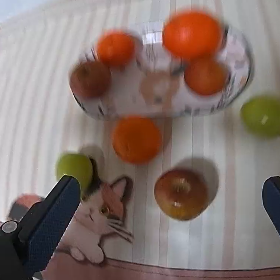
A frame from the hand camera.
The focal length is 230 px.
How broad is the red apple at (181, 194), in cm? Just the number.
6.1
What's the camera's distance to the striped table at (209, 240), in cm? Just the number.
26.3
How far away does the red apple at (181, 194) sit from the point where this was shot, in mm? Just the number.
240
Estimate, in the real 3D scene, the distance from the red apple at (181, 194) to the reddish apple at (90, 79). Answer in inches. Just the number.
7.7
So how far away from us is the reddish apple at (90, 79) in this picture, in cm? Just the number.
30.7
